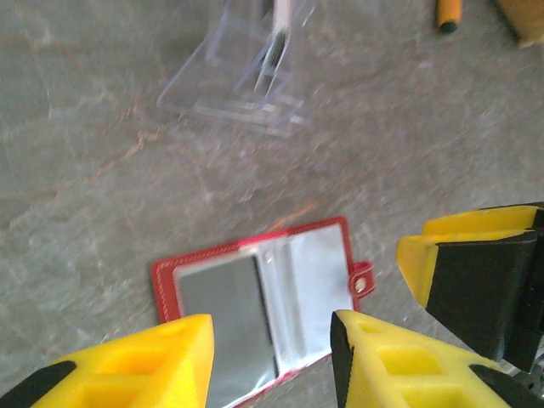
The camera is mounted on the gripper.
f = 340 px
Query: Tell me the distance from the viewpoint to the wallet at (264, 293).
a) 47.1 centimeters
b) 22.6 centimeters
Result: b
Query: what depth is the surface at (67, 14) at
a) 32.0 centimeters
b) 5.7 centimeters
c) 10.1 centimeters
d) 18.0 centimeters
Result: d
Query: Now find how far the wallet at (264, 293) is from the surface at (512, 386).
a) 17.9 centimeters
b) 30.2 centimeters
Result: a
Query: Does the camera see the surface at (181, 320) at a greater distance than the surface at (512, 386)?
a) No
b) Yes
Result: b
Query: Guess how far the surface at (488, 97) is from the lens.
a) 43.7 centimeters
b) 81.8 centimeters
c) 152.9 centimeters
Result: a
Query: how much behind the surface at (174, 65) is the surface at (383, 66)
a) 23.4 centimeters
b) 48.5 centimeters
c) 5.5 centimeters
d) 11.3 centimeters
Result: d
